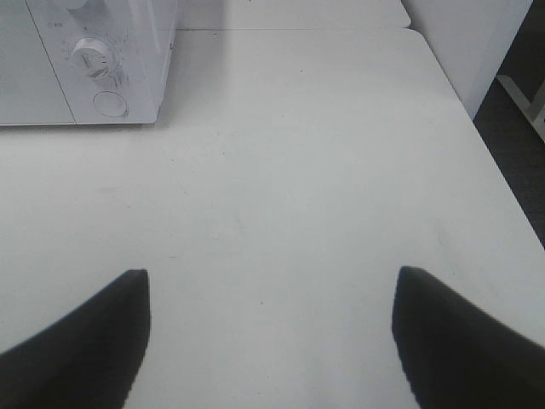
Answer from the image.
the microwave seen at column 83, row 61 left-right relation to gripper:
Left.
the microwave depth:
43 centimeters.
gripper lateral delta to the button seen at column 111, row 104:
Left 17 centimeters.
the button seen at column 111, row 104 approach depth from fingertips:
39 centimeters.
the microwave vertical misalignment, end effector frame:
Up 4 centimeters.
